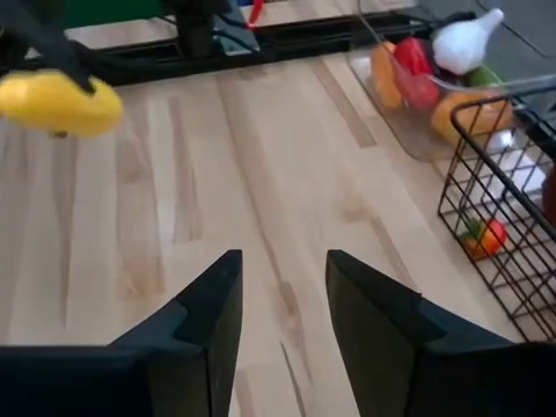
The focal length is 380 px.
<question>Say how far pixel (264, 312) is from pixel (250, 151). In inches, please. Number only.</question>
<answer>7.8</answer>
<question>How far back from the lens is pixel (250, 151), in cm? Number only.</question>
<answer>44.4</answer>
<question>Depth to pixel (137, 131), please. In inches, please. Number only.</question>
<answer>18.1</answer>
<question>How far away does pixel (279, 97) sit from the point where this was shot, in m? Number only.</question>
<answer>0.507</answer>
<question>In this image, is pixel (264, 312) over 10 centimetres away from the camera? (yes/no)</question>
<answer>yes</answer>
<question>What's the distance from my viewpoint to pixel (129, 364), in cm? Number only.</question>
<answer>3.4</answer>
